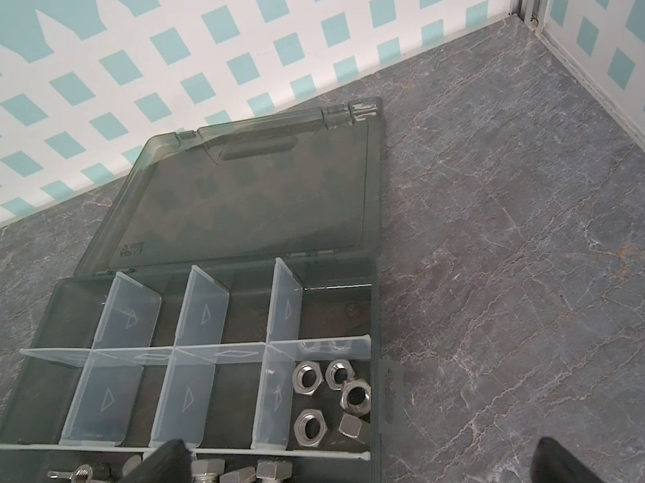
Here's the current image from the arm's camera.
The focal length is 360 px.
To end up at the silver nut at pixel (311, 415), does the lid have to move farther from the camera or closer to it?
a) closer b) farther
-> a) closer
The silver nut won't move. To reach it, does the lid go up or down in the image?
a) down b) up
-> a) down
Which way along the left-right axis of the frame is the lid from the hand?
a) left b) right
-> a) left
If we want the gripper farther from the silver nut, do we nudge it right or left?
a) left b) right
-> b) right
